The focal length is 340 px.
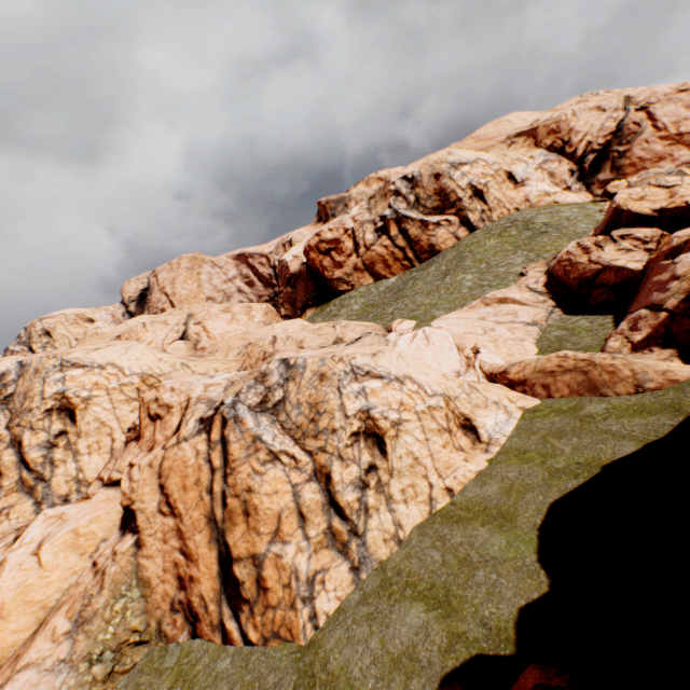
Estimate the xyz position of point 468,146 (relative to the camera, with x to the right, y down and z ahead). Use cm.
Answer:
(2411, -3885, 6738)

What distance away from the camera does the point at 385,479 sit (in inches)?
487

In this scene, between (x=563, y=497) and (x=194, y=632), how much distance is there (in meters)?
13.2

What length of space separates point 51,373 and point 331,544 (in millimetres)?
28021

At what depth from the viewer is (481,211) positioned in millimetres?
50406

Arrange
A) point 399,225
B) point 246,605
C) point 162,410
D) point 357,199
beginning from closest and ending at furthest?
point 246,605 < point 162,410 < point 399,225 < point 357,199

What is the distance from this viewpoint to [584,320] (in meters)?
21.5

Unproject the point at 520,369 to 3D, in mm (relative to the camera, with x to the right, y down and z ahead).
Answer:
(8720, 1207, 17172)

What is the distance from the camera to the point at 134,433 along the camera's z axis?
19.8m

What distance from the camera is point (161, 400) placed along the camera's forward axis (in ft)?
55.7

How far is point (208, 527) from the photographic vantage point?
1255 cm

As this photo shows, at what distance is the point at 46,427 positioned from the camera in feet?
83.4

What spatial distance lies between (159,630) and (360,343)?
598 inches

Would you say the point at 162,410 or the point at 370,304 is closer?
the point at 162,410

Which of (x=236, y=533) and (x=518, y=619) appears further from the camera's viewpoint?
(x=236, y=533)

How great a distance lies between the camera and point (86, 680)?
37.5ft

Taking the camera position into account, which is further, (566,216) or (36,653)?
(566,216)

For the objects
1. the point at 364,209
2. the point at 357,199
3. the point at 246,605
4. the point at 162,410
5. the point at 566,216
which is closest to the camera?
the point at 246,605

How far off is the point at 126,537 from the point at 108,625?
9.34ft

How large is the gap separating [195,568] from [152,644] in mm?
3373

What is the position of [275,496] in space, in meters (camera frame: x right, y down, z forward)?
(-2.38, 5.19, 11.82)

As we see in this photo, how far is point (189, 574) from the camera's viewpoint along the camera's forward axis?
12.6 m

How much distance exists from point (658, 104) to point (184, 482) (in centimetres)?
7900
